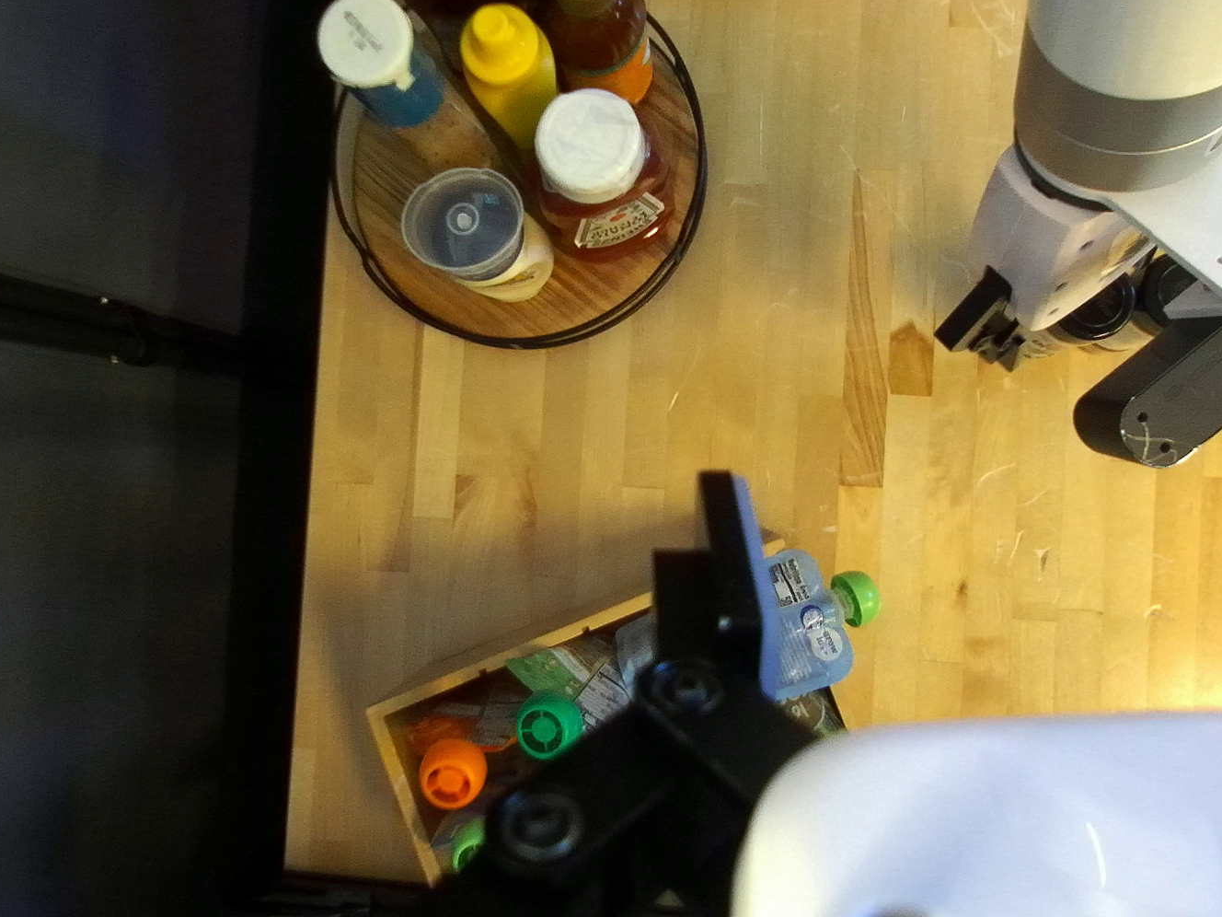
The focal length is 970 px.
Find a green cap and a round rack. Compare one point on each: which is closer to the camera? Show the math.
Green cap: at (549, 718), depth ≈ 48.3 cm
Round rack: at (593, 294), depth ≈ 62.4 cm
Comparison: 48.3 < 62.4
Answer: green cap
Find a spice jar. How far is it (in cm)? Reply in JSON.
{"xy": [605, 169], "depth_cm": 47.1}
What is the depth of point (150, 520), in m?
0.74
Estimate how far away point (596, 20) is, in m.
0.49
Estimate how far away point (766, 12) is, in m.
0.64
